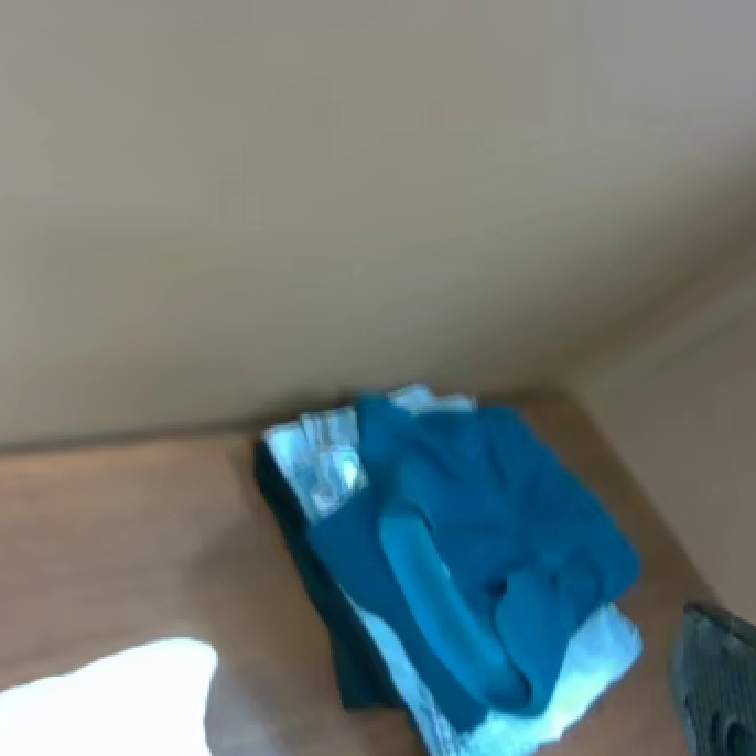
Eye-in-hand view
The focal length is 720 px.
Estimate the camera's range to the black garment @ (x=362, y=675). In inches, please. 19.1 inches
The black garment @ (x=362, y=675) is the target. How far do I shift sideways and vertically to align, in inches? Right: 0.8 inches, down: 12.6 inches
